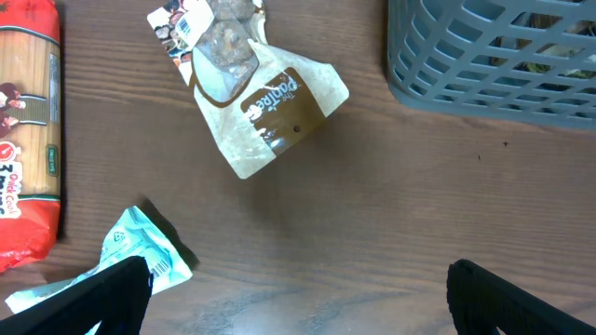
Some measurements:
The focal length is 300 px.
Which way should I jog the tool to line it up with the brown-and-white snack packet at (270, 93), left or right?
left
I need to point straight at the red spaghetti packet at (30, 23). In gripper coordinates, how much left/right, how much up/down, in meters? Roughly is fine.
0.29 m to the left, 0.07 m up
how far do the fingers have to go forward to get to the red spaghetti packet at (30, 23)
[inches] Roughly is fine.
11 in
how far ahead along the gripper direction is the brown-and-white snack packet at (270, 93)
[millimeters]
237 mm
